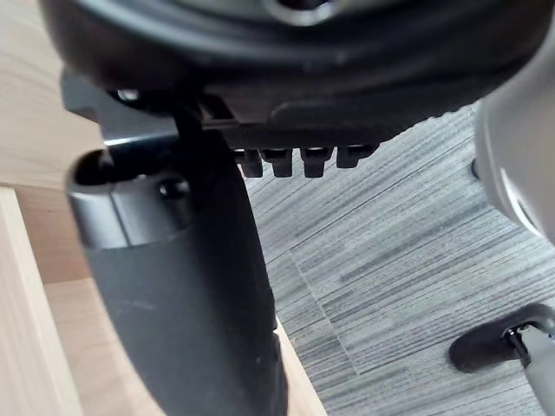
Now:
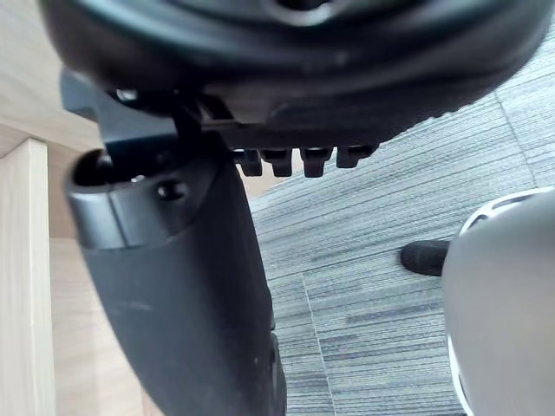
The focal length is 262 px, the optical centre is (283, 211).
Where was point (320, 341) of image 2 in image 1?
[322, 306]
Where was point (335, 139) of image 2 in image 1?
on the gripper
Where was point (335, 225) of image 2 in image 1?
[307, 198]
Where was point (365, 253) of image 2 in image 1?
[340, 215]
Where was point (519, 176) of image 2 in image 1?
hidden
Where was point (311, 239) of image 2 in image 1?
[290, 217]
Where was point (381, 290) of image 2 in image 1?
[363, 244]
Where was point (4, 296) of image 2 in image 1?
[9, 326]
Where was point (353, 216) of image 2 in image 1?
[320, 184]
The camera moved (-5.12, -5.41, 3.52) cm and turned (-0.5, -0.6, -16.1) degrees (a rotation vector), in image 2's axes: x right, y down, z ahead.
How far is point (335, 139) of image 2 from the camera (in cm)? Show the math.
In image 1: it moves with the camera, so can't triangulate
Depth ≈ 6.9 cm
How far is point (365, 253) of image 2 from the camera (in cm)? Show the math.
In image 1: (340, 215)
Lens distortion: small
With the camera's turn undone = (340, 215) rotated by (0.5, 0.6, 16.1) degrees = (340, 229)
Shift in x = 340 − 365 = -25 px
Pixels from centre = 340 − 283 = 57 px
Depth = (focal length × move right − pixels from centre × move ahead) ÷ shift = (262 × (-5.12) − 57 × 3.52) ÷ (-25) = (-1341.44 − 200.64) ÷ (-25) = -1542.08 ÷ (-25) = 61.7 cm
